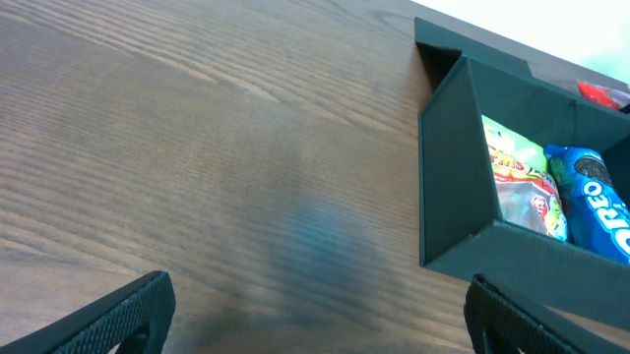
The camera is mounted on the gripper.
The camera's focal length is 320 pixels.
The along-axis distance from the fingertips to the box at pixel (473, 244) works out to 92 mm.
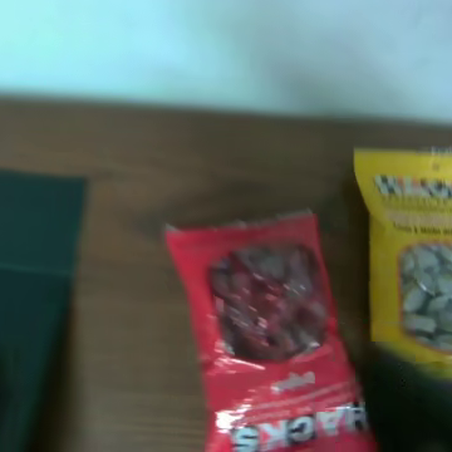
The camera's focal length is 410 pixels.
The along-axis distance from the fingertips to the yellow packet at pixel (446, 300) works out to 156 mm.
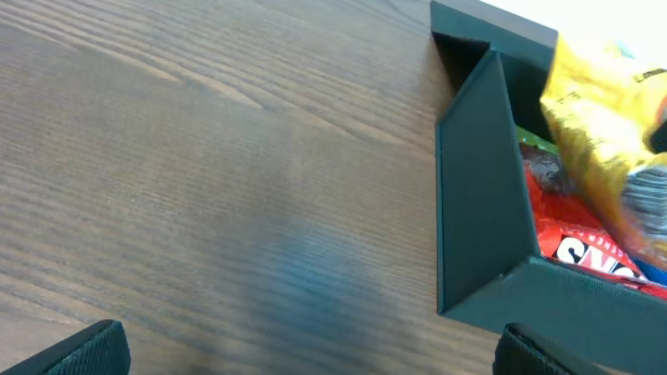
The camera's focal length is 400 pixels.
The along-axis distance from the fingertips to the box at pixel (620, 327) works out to 92 mm.
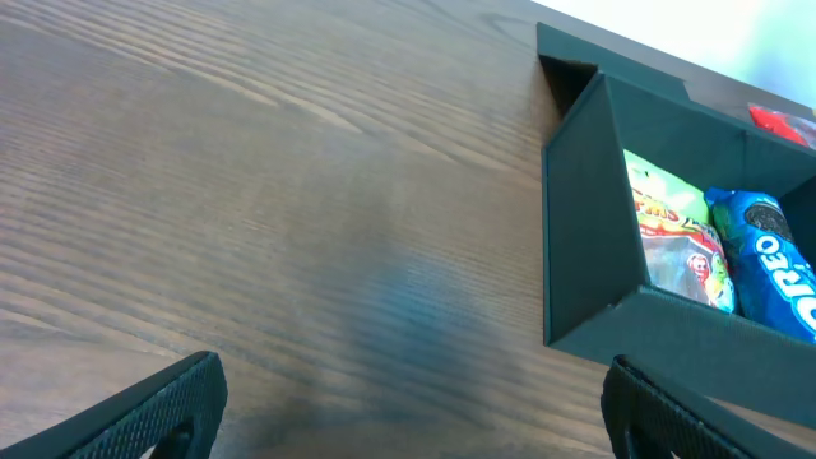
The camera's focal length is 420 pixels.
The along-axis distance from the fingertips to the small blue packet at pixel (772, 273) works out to 164 mm.
